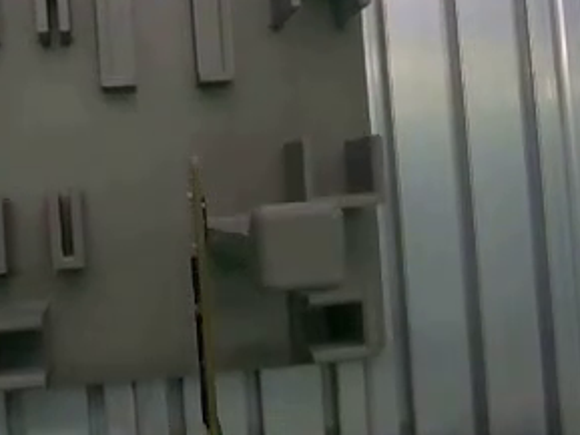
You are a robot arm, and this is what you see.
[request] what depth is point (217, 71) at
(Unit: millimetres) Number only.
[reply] 387
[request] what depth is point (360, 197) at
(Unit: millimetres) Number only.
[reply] 375
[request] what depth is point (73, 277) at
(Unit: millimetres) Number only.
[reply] 380
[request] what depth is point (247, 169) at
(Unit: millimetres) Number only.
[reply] 399
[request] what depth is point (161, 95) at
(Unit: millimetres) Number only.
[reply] 388
